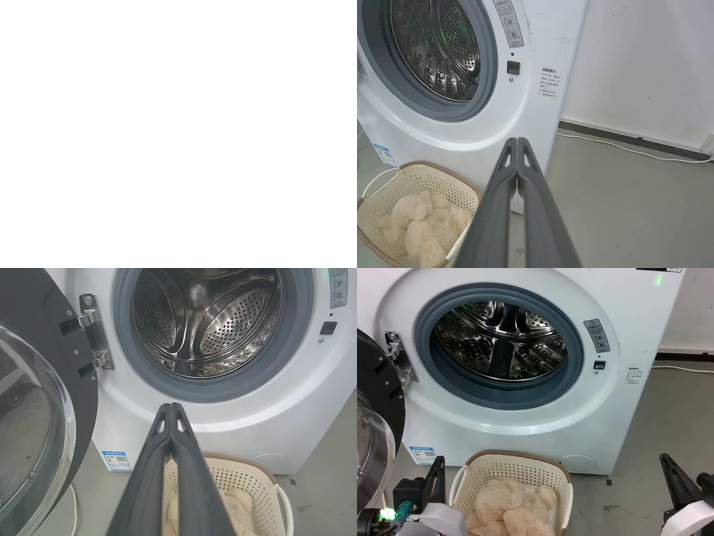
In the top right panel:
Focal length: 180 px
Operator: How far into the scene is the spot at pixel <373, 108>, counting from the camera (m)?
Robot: around 0.451 meters
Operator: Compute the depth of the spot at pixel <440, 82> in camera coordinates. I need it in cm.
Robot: around 48.6 centimeters
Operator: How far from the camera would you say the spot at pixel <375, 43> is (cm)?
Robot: around 37.3 centimeters
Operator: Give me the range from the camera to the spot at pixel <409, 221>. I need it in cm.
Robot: around 44.0 centimeters
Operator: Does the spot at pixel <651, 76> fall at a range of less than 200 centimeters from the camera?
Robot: yes
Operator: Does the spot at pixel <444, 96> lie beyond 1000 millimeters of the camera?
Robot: no
